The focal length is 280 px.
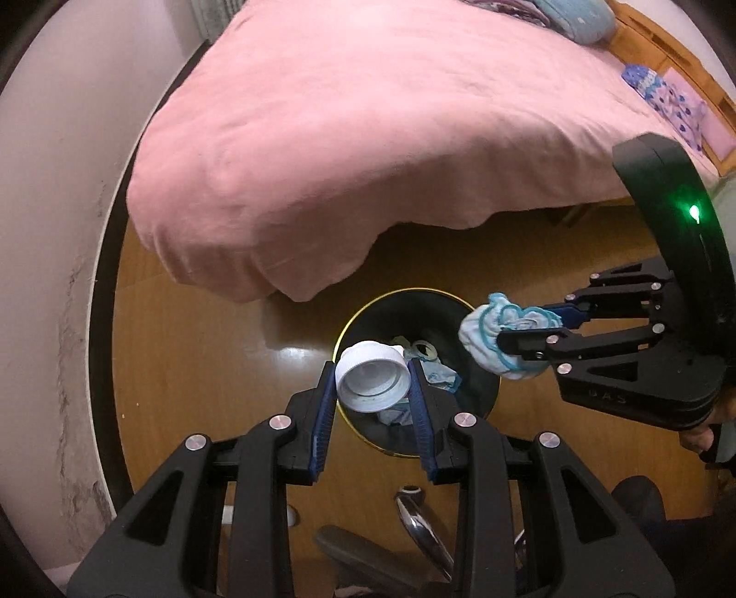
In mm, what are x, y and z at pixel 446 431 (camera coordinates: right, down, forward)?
(22, 39, 74)

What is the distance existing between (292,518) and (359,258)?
58.4cm

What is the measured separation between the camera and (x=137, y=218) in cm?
28.4

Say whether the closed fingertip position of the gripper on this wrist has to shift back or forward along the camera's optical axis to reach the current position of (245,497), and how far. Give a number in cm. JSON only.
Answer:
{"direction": "back", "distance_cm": 8.6}

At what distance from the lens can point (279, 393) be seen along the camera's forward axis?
58.5 centimetres

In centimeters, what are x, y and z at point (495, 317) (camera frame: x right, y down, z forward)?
(8.5, 1.3, 17.7)

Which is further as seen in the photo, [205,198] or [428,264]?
[428,264]

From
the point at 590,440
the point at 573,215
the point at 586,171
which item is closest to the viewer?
the point at 586,171

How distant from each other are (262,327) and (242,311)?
0.237 ft

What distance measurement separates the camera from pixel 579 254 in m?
0.695

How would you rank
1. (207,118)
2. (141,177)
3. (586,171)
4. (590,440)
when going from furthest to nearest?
1. (590,440)
2. (586,171)
3. (207,118)
4. (141,177)

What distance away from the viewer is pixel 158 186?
270mm

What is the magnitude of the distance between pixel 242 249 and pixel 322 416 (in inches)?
10.99

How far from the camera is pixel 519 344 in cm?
15.0

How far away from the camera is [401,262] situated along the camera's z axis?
68.3 cm

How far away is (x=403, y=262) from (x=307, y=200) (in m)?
0.427

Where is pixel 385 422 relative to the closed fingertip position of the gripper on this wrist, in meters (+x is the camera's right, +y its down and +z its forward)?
(0.030, 0.206, 0.383)

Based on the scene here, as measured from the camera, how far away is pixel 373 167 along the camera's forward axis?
0.277 metres

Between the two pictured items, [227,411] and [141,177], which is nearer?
[141,177]

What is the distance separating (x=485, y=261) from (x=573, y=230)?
1.270 feet

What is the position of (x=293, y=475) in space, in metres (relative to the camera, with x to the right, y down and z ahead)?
(-0.020, 0.046, 0.061)

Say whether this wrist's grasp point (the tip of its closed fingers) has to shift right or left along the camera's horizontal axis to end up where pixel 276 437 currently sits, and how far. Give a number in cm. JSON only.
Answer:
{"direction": "left", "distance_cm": 2.5}

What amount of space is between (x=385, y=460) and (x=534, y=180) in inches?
24.17

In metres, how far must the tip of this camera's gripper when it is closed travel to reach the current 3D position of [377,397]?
0.013

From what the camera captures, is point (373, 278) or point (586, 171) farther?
point (373, 278)

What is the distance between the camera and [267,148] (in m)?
0.269

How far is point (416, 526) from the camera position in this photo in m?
0.410
